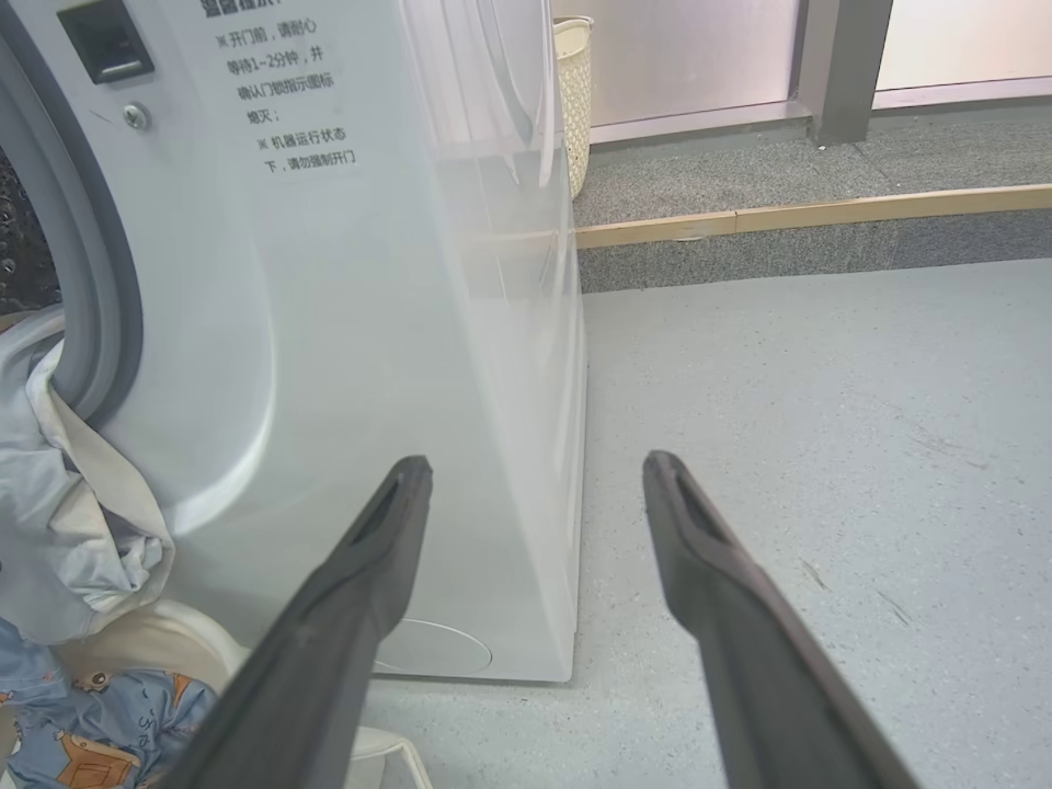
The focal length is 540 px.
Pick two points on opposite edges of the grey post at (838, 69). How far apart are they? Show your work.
Physical size ≈ 13.6 cm
Edges: (800, 64), (877, 75)
Size in pixels = √((877 - 800)² + (75 - 64)²) = 78 px
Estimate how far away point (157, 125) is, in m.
0.18
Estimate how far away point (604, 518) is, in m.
0.58
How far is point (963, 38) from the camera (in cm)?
90.3
